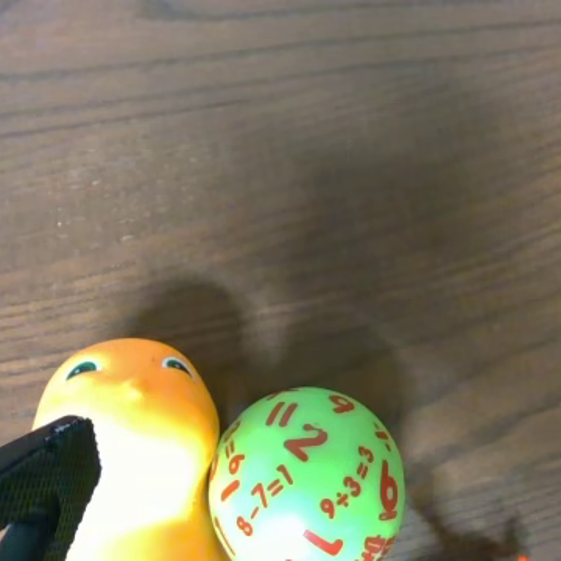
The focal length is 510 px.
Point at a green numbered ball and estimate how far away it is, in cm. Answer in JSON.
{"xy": [306, 491], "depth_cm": 14.4}
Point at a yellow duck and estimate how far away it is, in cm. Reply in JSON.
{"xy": [128, 384], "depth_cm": 15.6}
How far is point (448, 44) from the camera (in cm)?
25.6
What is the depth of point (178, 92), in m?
0.25
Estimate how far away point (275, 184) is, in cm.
23.8
